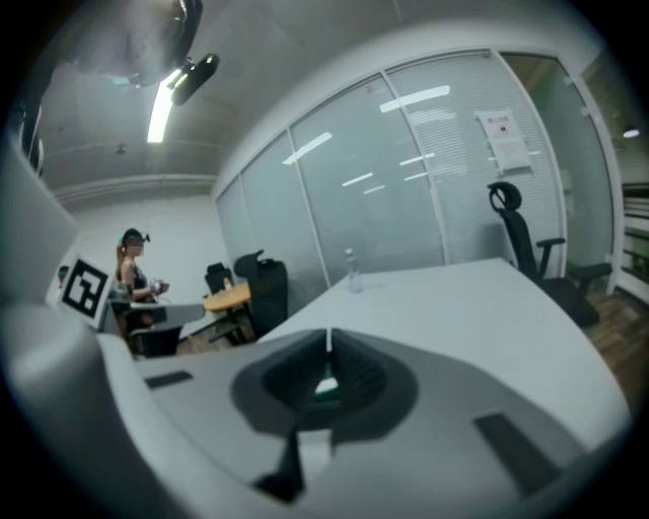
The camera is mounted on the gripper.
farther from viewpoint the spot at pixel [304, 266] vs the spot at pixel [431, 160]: spot at pixel [304, 266]
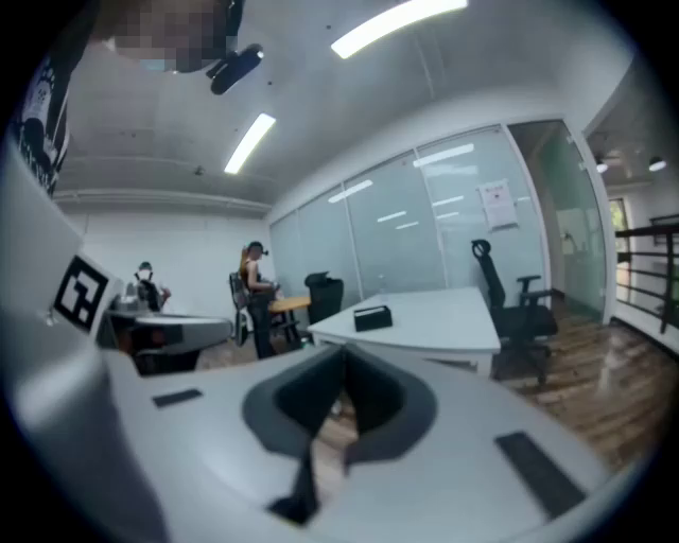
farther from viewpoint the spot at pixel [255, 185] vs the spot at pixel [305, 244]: spot at pixel [255, 185]
